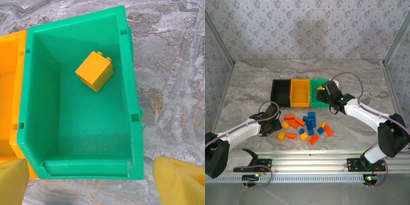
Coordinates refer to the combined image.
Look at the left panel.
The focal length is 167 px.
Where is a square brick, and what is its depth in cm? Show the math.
Pixel: (95, 72)
Edge pixels: (84, 60), (108, 80)
Span in pixels = √((108 − 84)² + (80 − 60)²) = 31 px
Real span ≈ 4.3 cm
Depth = focal length × real span ÷ span in pixels = 167 × 4.3 ÷ 31 = 23.2 cm
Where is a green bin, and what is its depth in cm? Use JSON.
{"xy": [80, 136], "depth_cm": 22.9}
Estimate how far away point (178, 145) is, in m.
0.197
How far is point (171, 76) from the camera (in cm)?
22.0
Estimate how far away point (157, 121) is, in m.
0.210
